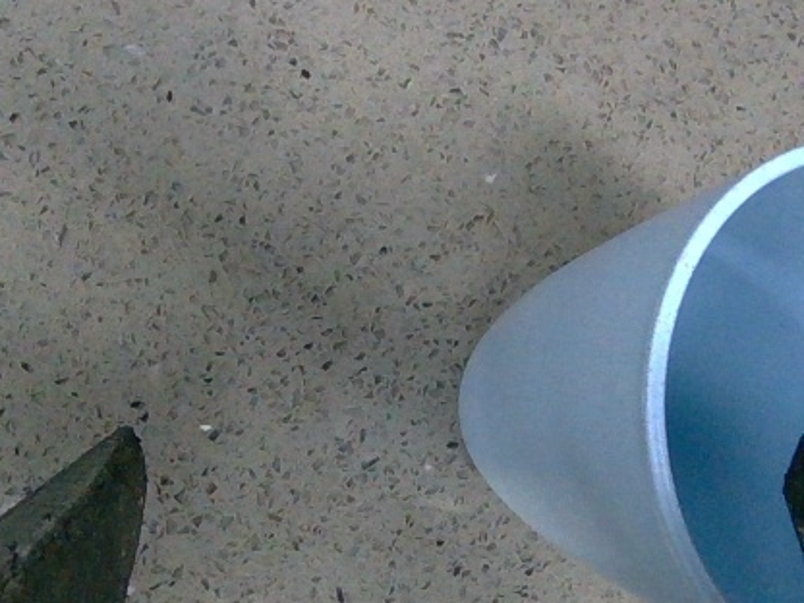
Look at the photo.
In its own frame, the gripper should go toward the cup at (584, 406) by 0.8 inches right and 0.1 inches up.
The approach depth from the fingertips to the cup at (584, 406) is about 0.5 inches.
